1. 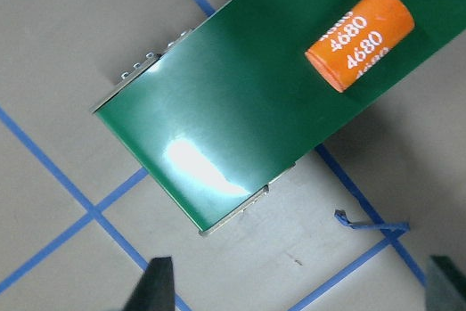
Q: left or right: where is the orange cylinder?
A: right
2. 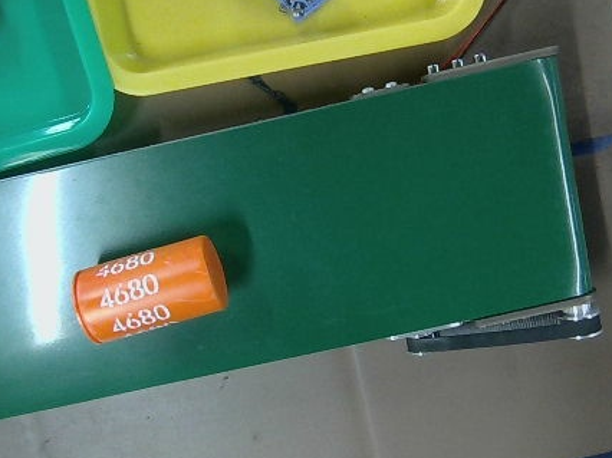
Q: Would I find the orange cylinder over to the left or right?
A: left
